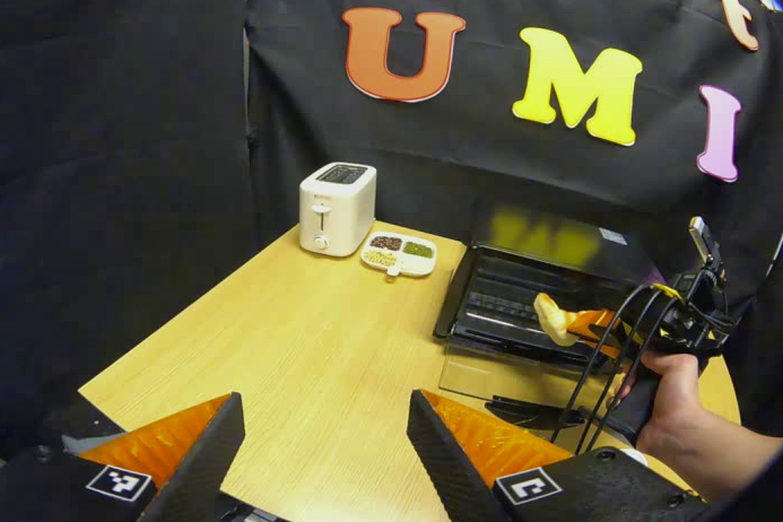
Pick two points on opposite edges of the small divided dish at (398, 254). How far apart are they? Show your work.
Actual size ≈ 16.4 cm
Edges: (363, 246), (435, 264)
Size in pixels = √((435 - 363)² + (264 - 246)²) = 74 px
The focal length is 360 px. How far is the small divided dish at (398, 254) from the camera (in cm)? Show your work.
Distance from the camera = focal length × actual size / size in pixels = 360 × 16.4 / 74 = 79.8 cm
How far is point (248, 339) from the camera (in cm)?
51.2
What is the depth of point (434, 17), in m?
0.76
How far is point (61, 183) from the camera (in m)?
0.54
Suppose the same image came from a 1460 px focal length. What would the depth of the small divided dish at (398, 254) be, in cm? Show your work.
Distance from the camera = focal length × actual size / size in pixels = 1460 × 16.4 / 74 = 323.6 cm
